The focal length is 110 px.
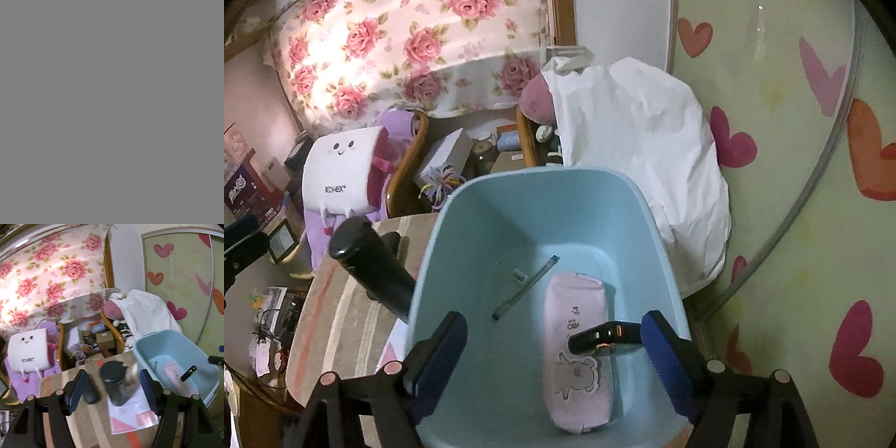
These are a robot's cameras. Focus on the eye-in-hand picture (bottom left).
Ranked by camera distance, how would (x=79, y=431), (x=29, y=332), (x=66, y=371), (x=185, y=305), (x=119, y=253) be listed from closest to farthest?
(x=79, y=431), (x=66, y=371), (x=29, y=332), (x=185, y=305), (x=119, y=253)

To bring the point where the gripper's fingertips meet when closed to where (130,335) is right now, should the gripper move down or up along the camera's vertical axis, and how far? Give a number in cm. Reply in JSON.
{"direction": "up", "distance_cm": 4.5}

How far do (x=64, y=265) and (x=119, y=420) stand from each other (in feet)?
3.586

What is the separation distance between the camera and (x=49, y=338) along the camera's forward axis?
0.699 metres

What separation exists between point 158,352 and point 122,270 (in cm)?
89.1

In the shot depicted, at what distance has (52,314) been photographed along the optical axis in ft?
2.916

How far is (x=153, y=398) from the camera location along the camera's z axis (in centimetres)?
6.9

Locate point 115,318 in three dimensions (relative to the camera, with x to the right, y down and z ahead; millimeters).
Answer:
(27, -141, 822)

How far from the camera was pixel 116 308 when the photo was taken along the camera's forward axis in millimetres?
792

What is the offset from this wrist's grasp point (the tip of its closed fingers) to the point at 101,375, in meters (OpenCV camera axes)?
(-0.024, 0.050, 0.109)

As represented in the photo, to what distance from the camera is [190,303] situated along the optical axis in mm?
642

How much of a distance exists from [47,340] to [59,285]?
50.4cm

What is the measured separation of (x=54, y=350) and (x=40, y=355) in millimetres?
109

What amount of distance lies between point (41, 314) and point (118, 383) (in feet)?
3.187

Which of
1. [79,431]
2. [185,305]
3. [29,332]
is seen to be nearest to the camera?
[79,431]

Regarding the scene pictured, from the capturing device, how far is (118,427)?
0.869 feet

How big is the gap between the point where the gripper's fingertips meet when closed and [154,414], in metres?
0.304

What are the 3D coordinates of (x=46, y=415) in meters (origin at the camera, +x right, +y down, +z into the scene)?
(-0.281, 0.332, 0.292)

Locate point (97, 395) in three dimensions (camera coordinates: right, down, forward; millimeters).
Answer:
(-55, 231, 361)

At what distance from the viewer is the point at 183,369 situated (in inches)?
15.98

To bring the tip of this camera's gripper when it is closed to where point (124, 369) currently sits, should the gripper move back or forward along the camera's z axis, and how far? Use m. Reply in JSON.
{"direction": "forward", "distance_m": 0.117}

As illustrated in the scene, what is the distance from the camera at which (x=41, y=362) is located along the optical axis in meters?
0.567

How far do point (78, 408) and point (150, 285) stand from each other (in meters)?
1.243

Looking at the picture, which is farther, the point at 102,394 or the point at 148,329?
the point at 148,329

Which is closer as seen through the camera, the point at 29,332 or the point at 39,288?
the point at 29,332

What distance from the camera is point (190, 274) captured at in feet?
1.724

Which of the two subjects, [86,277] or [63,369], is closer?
[63,369]
